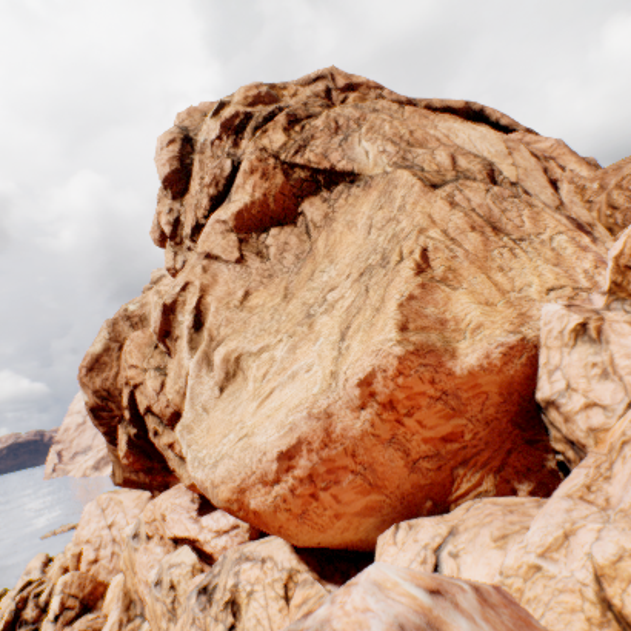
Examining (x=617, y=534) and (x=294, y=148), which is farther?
(x=294, y=148)

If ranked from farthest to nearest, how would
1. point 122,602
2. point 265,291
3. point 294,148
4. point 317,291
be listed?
point 122,602 → point 294,148 → point 265,291 → point 317,291

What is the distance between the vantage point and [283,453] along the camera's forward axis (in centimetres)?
1458

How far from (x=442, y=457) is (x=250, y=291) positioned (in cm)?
981

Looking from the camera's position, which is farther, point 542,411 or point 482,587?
point 542,411

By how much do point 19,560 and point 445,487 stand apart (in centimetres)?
8046

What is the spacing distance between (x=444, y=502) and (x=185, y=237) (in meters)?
17.4

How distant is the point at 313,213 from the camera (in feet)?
73.9

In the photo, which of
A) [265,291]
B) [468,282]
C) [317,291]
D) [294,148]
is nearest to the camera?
[468,282]

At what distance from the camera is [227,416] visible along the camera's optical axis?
651 inches

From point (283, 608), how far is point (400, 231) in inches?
510

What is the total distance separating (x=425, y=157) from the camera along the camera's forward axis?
73.5 ft

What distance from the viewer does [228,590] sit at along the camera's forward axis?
16764mm

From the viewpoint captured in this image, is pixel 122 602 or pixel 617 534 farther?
pixel 122 602

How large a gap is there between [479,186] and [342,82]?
15.5 metres

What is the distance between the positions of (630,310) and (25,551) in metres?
90.9

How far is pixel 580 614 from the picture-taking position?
897 cm

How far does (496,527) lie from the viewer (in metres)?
12.1

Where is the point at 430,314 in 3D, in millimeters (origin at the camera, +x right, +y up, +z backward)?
(3617, 116, -16101)

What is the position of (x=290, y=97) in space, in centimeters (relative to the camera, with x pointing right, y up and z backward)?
(-151, 1267, -2726)

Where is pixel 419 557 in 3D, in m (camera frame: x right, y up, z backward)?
(2.56, -6.01, -13.34)

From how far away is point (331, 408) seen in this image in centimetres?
1489

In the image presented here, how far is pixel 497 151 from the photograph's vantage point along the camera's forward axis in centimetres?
2420
